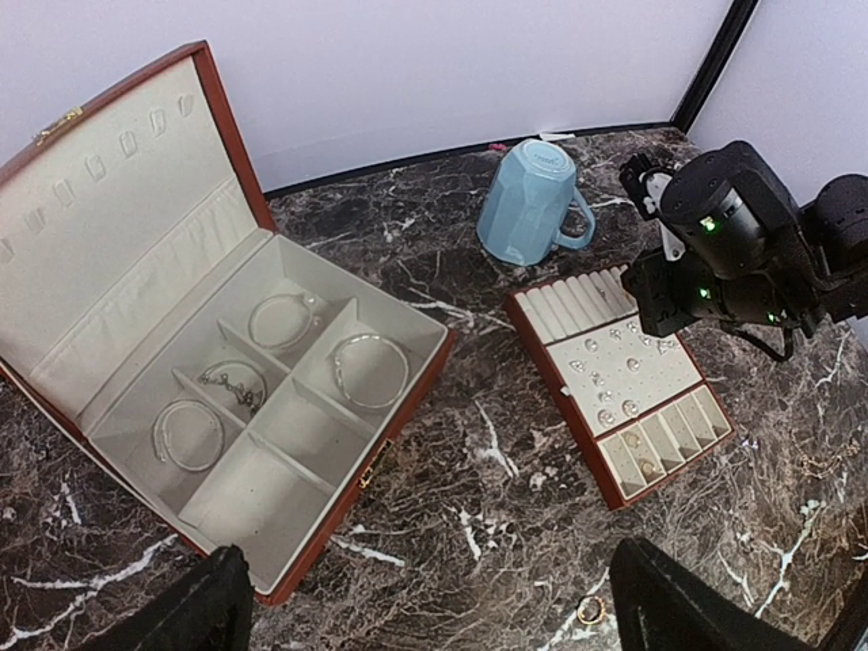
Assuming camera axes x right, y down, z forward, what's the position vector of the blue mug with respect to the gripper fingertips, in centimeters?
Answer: 9.5, -17.3, 30.4
